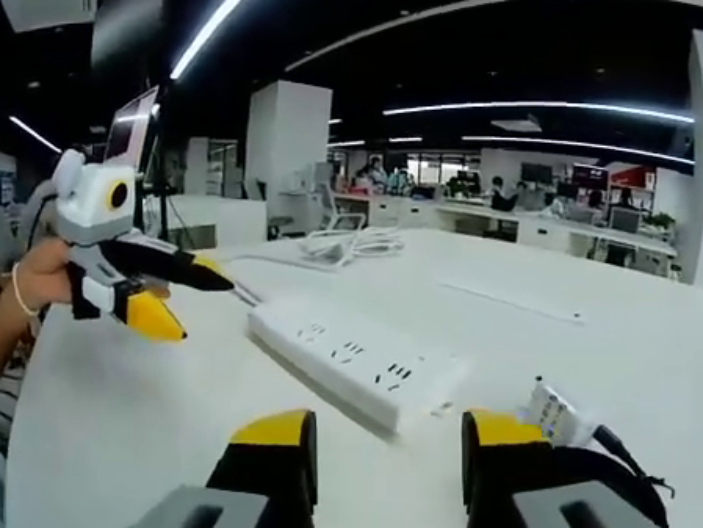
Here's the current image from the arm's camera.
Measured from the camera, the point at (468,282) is 0.53 m away.
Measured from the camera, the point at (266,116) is 4.58 m away.
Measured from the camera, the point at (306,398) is 0.23 m away.
